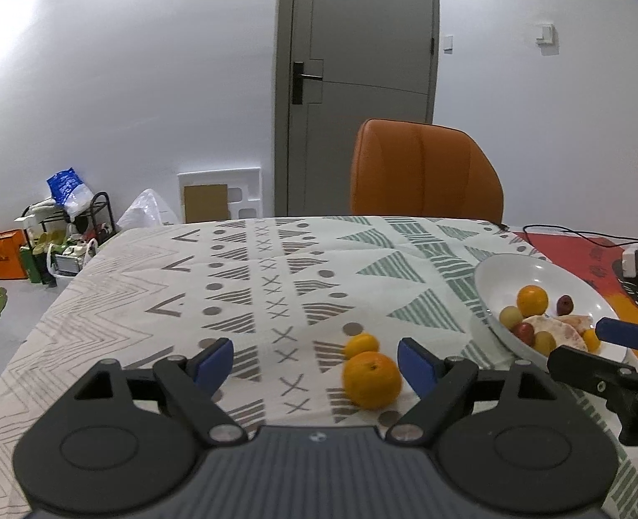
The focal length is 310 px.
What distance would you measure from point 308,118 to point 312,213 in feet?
1.76

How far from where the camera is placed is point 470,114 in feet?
4.10

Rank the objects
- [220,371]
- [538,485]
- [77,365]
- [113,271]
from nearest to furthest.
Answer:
[538,485], [220,371], [77,365], [113,271]

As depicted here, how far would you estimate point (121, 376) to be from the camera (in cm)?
7.4

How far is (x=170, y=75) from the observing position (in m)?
1.27

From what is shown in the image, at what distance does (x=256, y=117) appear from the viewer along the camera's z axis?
4.822ft

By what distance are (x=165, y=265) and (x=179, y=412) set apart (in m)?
0.33

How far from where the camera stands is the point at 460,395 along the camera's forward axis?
73mm

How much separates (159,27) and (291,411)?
1.80 metres

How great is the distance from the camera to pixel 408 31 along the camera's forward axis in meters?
1.32

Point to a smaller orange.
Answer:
[361, 345]

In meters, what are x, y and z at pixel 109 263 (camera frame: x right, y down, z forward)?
(-0.289, 0.003, 0.357)

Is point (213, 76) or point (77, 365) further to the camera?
point (213, 76)

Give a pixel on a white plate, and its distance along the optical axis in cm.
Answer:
(506, 270), 33.0 cm

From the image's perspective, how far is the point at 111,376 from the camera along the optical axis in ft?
0.24

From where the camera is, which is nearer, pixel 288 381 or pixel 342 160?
pixel 288 381

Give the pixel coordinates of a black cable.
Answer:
(590, 237)

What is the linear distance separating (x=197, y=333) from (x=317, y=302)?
118 mm

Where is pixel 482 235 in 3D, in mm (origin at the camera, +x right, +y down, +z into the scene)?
(284, -44, 482)

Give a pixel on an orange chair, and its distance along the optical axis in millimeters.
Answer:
(424, 169), 779 millimeters

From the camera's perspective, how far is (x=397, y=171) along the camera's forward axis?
72.9cm
